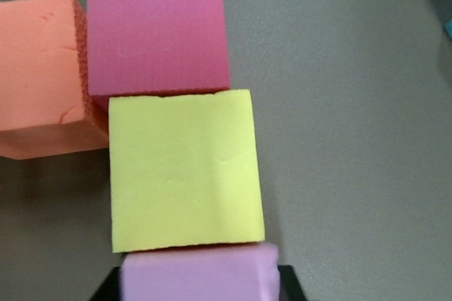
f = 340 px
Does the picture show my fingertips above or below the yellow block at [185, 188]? below
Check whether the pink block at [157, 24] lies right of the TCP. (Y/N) N
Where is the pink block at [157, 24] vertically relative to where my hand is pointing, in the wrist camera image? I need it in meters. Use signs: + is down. -0.118
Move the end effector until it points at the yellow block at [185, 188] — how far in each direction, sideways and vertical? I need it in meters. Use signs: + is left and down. (0.005, -0.050)
